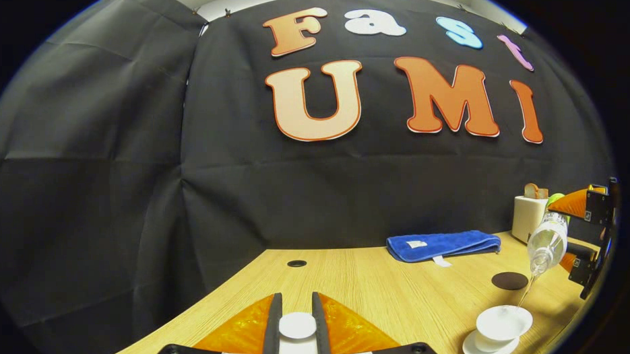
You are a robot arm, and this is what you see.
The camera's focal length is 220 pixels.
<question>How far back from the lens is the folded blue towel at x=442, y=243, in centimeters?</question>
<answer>54.5 cm</answer>
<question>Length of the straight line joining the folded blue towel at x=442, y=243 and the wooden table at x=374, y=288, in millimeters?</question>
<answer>305 mm</answer>
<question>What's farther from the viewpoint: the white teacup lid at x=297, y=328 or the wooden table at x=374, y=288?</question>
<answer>The wooden table</answer>
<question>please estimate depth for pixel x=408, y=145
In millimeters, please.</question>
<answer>632 mm</answer>
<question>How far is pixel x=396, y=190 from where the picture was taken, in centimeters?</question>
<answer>65.3 cm</answer>
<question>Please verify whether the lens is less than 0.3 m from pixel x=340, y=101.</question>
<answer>No</answer>
